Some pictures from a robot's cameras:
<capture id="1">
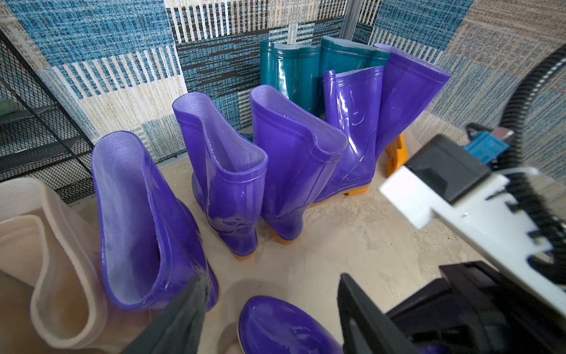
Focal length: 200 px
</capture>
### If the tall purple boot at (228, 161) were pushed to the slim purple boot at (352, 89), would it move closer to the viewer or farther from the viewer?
Farther

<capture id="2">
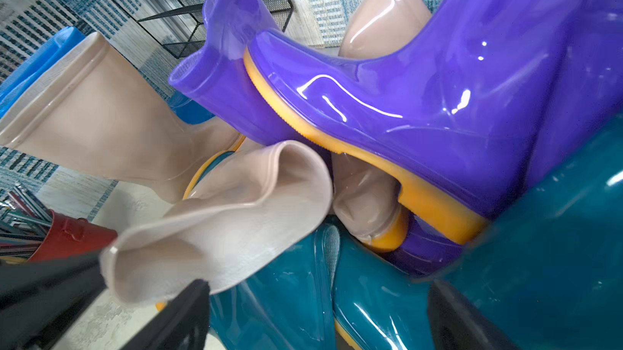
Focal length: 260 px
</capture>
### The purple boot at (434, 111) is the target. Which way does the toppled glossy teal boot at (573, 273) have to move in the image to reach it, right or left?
Left

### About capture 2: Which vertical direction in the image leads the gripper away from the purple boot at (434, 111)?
Down

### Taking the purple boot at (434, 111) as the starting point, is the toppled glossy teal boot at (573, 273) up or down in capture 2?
Down

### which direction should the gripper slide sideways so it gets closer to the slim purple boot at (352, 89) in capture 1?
Right

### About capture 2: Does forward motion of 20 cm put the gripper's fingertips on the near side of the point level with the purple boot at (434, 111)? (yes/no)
No

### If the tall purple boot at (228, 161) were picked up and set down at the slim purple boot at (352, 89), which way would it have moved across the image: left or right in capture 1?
Right

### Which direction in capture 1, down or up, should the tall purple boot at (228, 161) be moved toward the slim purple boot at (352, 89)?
Up

